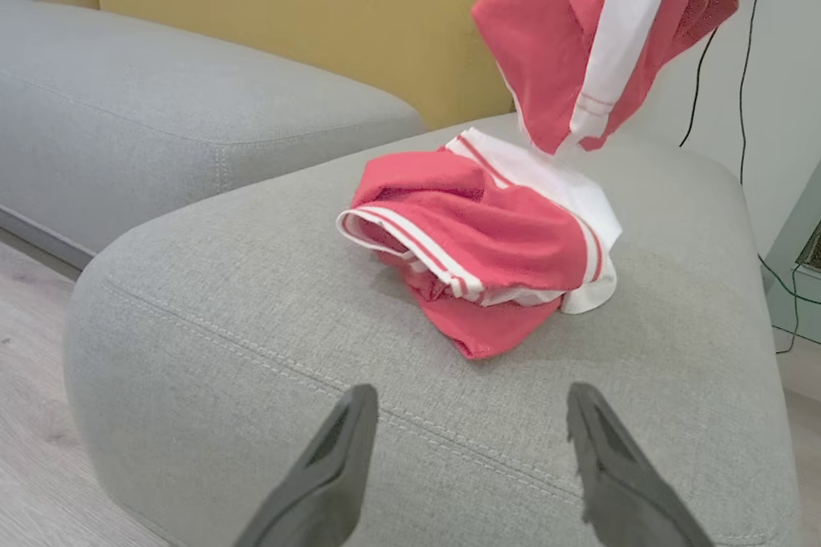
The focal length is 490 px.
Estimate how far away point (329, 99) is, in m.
0.83
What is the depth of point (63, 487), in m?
0.55
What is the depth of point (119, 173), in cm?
65.1
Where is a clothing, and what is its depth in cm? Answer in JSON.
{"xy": [490, 224], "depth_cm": 29.1}
